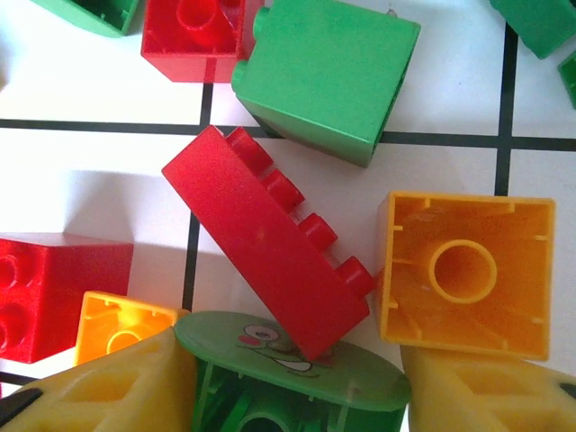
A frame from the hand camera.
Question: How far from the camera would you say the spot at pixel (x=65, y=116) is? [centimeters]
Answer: 13.9 cm

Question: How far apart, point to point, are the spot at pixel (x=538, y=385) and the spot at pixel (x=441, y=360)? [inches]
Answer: 0.6 in

